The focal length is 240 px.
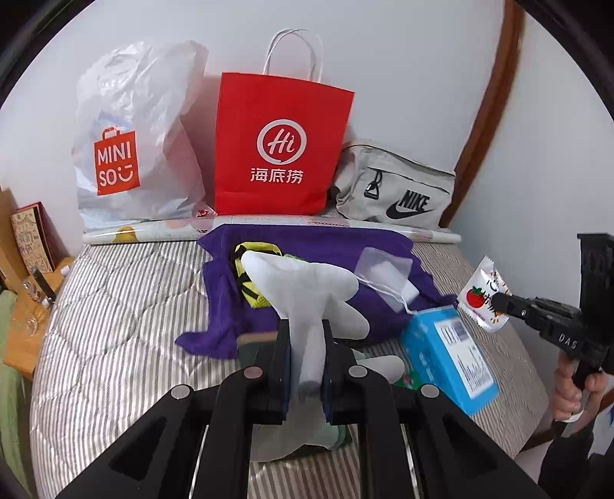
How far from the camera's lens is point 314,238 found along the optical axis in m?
0.409

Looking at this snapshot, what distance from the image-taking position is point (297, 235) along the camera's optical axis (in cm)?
39.8

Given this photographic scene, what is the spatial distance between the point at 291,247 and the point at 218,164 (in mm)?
196

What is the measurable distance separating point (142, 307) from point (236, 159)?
0.282 m

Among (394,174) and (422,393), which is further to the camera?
(394,174)

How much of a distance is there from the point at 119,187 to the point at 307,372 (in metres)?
0.370

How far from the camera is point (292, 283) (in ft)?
0.421

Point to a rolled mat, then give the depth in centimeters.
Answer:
(172, 231), 33.8 centimeters

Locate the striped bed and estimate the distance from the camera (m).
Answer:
(115, 307), 0.246 m

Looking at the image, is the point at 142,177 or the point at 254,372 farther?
the point at 142,177

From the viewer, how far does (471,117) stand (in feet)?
1.578

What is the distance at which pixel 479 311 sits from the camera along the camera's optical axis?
0.629ft

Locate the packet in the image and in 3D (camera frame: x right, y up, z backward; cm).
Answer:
[484, 295], at (18.5, -3.0, -18.7)

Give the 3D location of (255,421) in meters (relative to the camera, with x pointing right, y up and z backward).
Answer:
(-0.016, -0.052, -0.065)

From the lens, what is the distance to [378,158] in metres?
0.436

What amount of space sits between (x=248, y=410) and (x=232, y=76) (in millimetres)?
397

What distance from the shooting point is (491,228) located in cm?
55.5

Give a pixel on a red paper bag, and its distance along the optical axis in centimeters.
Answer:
(280, 149), 37.1 centimeters

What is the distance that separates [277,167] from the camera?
0.396 meters

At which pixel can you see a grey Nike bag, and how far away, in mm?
(395, 188), 458 mm

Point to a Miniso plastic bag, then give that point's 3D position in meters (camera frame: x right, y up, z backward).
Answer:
(134, 146), at (-0.240, 0.171, -0.239)

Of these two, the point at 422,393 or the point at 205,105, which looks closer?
the point at 422,393

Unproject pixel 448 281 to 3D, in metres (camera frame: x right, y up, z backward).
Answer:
(0.318, -0.034, -0.447)
